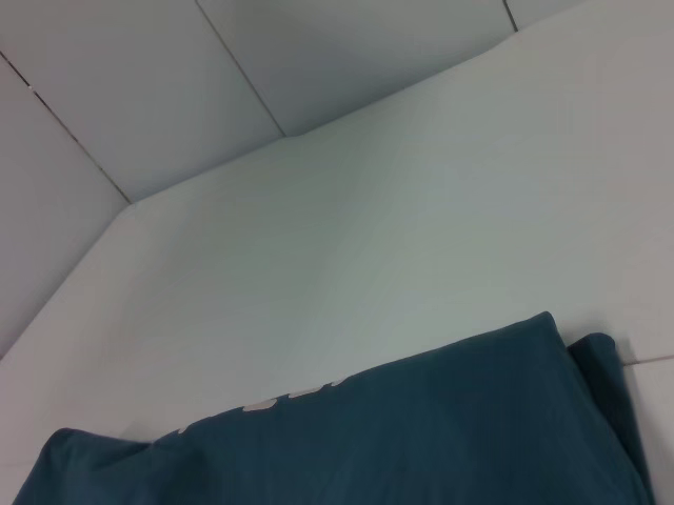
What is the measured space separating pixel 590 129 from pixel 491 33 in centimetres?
31.7

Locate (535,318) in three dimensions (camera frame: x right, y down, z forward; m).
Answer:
(0.134, 0.044, 0.447)

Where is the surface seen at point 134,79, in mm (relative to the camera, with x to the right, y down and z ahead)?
(-338, -285, 1042)

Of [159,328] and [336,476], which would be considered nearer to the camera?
[336,476]

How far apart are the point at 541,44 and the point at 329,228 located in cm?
35.1

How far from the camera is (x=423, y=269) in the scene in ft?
1.84

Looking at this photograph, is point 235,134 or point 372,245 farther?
point 235,134

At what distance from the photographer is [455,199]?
2.041ft

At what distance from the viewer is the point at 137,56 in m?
1.01

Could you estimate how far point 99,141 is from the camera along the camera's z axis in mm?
1152

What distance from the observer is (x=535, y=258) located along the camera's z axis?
495 millimetres

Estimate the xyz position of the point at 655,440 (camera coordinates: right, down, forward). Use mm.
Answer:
(163, 97, 336)

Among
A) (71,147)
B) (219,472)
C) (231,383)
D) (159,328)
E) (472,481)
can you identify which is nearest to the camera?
(472,481)

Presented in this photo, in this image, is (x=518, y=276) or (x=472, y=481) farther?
(x=518, y=276)

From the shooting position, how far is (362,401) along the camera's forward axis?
474mm

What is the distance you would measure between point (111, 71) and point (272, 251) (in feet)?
1.66

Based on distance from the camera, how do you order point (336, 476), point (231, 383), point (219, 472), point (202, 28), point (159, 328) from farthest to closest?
point (202, 28) > point (159, 328) > point (231, 383) > point (219, 472) > point (336, 476)

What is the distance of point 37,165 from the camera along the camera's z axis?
3.614 feet

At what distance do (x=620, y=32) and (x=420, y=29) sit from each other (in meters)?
0.27

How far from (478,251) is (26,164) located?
2.820 feet

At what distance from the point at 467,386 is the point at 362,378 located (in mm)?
93

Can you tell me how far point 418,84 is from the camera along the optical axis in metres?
0.91

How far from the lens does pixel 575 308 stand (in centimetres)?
43.4
